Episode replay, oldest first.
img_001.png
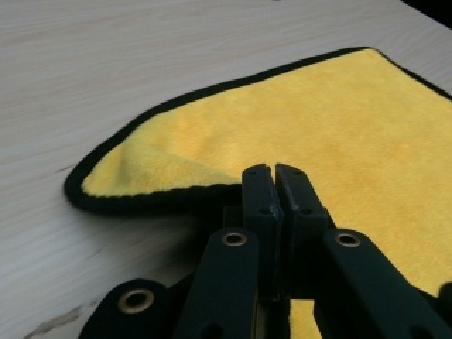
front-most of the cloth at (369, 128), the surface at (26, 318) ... The surface at (26, 318)
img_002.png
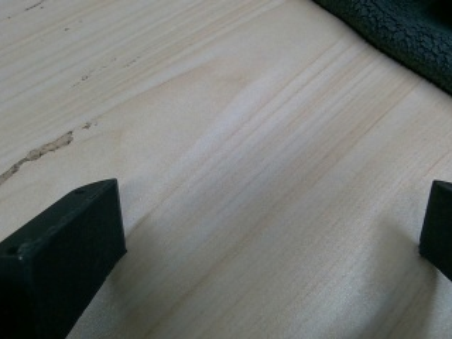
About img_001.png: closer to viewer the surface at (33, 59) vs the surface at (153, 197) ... The surface at (153, 197)
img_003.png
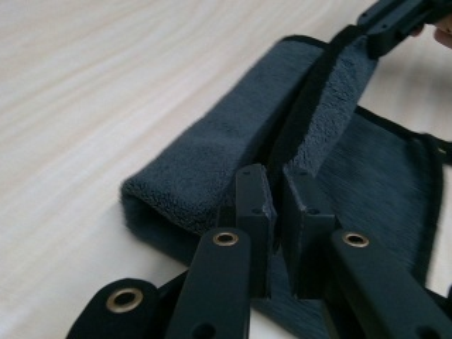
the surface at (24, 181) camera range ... 182 millimeters
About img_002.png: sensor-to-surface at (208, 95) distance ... 125 millimeters
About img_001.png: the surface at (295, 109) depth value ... 257 millimeters
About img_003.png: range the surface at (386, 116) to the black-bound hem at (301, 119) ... 150 millimeters
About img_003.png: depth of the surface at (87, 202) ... 180 millimeters
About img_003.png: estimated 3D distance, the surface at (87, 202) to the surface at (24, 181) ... 38 millimeters
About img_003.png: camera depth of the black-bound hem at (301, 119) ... 159 millimeters
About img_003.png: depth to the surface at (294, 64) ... 224 millimeters
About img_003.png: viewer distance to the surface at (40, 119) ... 211 millimeters
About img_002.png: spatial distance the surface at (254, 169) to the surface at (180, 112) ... 38 millimeters
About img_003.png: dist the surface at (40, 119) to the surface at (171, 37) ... 140 millimeters
